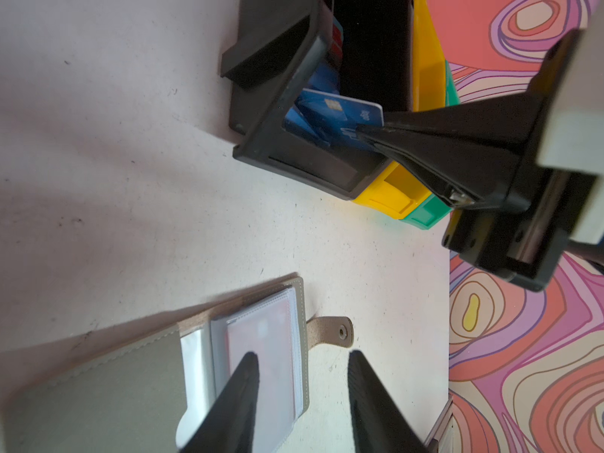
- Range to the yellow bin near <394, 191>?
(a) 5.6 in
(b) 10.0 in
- b
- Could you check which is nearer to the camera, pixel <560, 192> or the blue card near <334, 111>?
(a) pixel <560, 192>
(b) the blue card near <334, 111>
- a
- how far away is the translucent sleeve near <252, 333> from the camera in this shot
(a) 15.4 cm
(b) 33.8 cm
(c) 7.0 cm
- a
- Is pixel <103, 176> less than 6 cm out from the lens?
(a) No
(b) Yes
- a
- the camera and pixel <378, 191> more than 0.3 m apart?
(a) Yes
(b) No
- b
